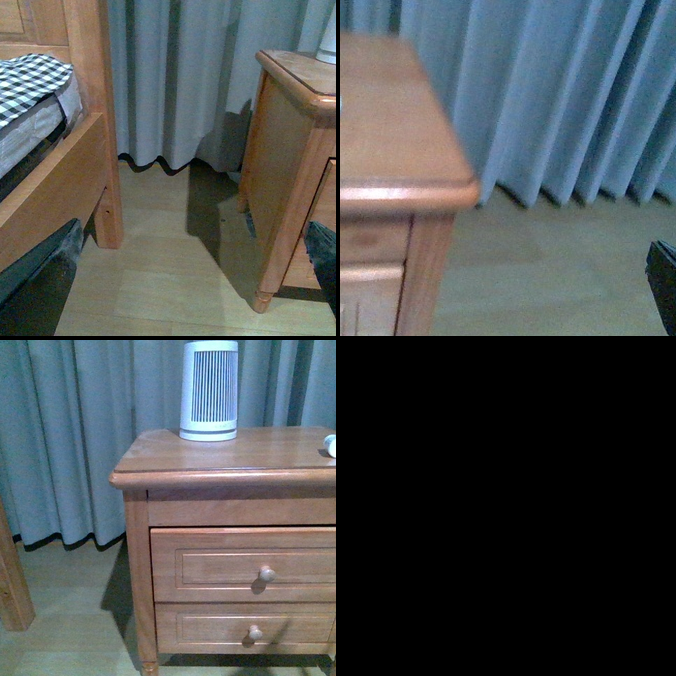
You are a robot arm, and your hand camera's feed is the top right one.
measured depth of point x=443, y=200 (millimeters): 328
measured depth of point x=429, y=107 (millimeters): 448
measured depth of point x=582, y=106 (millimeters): 1057
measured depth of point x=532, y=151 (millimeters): 1092
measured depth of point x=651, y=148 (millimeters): 1260
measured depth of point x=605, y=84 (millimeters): 1015
